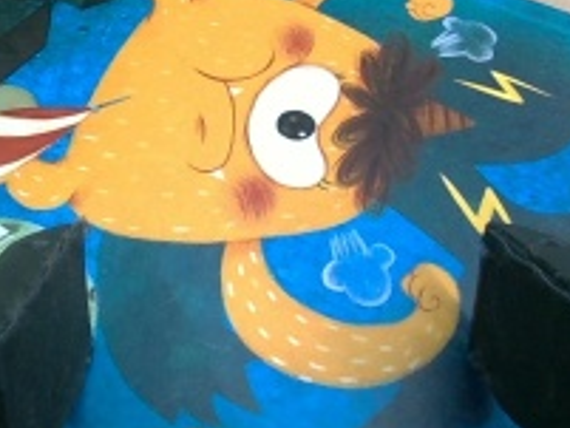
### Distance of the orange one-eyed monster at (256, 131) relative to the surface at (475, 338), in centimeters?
about 6.0cm

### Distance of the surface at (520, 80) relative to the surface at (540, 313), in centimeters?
about 8.4cm

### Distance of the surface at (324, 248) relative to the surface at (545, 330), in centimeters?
about 4.7cm

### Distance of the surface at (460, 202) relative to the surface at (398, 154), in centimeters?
about 1.6cm

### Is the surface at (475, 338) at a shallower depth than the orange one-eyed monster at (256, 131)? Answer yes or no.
yes

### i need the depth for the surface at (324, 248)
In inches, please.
about 4.6in

